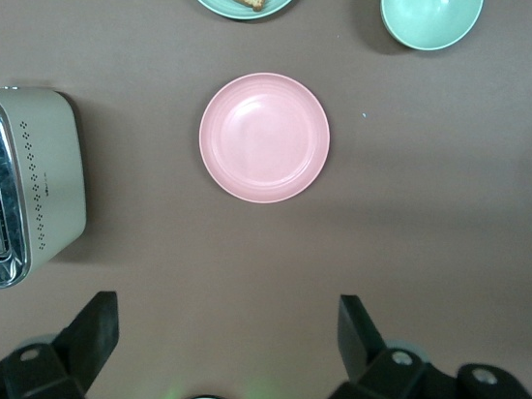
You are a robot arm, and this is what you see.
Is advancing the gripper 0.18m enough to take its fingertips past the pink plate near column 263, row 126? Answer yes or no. No.
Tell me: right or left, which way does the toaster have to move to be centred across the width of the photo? Right.
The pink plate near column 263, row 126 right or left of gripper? Right.
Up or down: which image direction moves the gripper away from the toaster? Down.
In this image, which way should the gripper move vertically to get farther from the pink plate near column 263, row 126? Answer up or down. Down.
